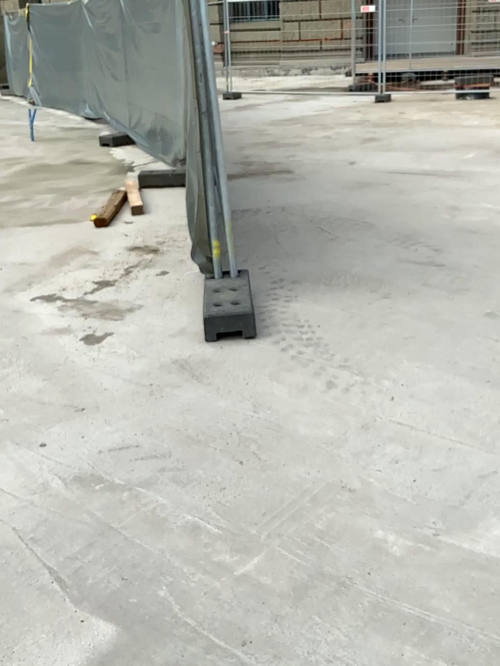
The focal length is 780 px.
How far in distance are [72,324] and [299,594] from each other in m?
2.25

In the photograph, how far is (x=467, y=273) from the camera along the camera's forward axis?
14.6ft

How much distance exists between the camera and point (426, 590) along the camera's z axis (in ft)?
6.86

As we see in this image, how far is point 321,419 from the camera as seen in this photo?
117 inches

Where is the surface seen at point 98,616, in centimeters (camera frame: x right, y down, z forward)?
(-39, 73, 207)

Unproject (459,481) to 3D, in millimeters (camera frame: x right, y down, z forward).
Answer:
(682, 482, 2553)

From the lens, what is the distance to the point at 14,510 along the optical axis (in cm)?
251

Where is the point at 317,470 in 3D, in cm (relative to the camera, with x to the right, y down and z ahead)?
(23, 46, 266)

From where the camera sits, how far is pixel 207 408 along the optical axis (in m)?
3.10

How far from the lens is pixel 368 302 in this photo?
13.4ft

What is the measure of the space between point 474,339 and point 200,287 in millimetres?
1423

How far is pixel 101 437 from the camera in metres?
2.91

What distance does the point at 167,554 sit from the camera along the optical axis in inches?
89.9

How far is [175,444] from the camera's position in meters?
2.84
